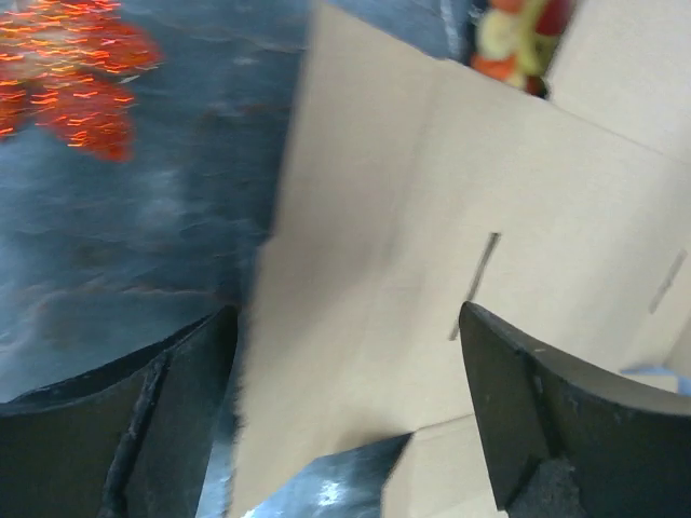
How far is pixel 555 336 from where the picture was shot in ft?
0.944

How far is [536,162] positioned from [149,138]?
18.5 centimetres

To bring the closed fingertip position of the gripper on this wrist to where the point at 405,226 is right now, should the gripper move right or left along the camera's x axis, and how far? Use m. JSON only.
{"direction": "right", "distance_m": 0.025}

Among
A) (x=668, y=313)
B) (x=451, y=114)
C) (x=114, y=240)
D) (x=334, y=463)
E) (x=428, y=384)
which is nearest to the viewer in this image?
(x=114, y=240)

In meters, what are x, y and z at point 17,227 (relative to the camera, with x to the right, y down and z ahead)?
(-0.089, -0.009, 0.111)

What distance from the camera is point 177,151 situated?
12.7 centimetres

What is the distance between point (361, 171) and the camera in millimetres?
164

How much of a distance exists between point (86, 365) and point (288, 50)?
0.389 ft

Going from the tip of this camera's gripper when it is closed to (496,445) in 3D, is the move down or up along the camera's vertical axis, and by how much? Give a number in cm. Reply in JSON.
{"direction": "down", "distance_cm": 3.1}

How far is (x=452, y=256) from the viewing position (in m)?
0.207

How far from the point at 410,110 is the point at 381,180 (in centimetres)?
3.0

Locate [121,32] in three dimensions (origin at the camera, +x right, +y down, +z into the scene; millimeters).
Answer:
(-60, -60, 110)

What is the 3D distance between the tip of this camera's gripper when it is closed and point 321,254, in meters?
0.029

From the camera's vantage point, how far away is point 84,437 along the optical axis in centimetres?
6.7

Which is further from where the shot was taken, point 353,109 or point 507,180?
point 507,180

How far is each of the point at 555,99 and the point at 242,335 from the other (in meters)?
0.187

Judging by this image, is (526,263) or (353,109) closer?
(353,109)

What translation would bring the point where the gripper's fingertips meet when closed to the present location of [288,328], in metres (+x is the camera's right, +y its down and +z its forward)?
(-0.023, 0.008, 0.018)

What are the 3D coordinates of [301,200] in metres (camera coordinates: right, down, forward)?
(-0.018, -0.022, 0.154)

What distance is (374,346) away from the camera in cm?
19.6

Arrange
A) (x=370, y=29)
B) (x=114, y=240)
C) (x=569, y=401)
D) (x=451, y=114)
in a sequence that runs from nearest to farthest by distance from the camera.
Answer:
(x=569, y=401) → (x=114, y=240) → (x=370, y=29) → (x=451, y=114)

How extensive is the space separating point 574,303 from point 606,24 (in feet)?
0.560

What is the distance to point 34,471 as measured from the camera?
0.189ft

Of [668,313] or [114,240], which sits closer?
[114,240]

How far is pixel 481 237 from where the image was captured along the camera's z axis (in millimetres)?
214

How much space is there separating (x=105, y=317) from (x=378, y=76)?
0.124 meters

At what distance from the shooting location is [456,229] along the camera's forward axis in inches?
7.99
